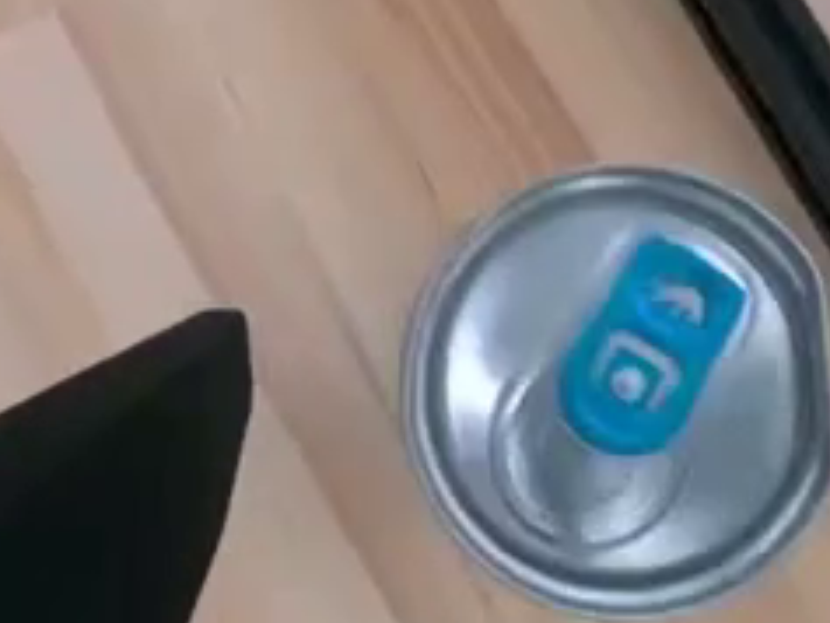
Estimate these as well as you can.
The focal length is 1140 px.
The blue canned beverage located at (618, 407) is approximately 5 cm in width.
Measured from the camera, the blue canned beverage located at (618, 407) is 13 cm away.
